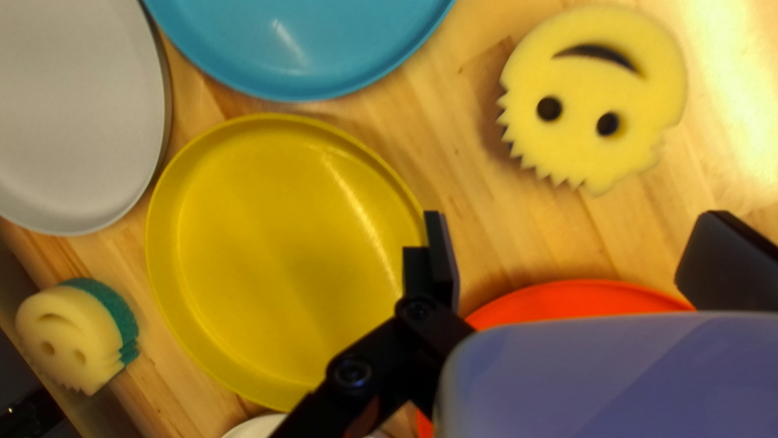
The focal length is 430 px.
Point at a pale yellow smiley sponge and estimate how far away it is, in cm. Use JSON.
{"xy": [593, 78], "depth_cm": 24.3}
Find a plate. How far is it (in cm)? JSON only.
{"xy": [285, 213], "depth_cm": 35.0}
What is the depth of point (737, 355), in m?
0.071
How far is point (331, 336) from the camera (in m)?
0.374
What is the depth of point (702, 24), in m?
0.256
